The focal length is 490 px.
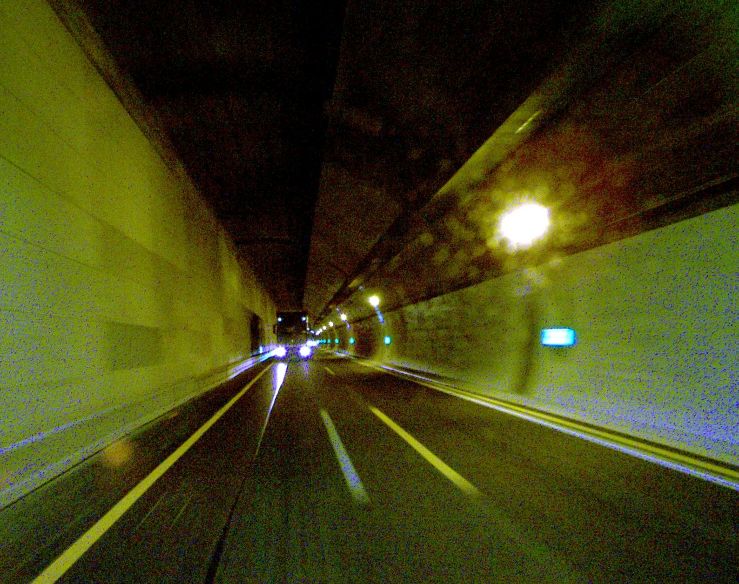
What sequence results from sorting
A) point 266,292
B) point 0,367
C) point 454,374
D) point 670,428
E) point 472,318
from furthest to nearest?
1. point 266,292
2. point 454,374
3. point 472,318
4. point 670,428
5. point 0,367

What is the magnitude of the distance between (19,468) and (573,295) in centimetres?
1001

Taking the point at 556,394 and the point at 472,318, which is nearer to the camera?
the point at 556,394

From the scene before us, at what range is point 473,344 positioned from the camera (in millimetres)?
16309

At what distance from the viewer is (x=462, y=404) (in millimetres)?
12405

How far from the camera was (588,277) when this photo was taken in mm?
10097

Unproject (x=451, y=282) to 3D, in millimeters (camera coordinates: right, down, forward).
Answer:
(2557, -237, 17287)

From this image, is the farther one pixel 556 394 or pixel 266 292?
pixel 266 292

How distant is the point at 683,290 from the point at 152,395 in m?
10.9

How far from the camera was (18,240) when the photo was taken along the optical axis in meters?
6.17

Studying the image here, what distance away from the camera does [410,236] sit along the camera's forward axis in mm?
16806

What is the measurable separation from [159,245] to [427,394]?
888 centimetres

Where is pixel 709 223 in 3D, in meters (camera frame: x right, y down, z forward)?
(4.28, -0.82, 7.31)

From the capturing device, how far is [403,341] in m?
26.5

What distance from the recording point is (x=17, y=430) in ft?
18.4

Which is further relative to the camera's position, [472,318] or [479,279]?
[472,318]

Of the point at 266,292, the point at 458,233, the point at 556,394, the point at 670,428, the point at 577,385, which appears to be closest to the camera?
the point at 670,428

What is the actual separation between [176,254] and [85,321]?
7684mm

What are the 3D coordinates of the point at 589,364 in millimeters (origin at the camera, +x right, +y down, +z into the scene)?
(4075, 1443, 10126)

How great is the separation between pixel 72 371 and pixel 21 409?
1.53 m

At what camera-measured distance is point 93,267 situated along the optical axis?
28.5 feet

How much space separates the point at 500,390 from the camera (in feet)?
44.2

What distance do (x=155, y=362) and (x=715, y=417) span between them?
37.0 feet
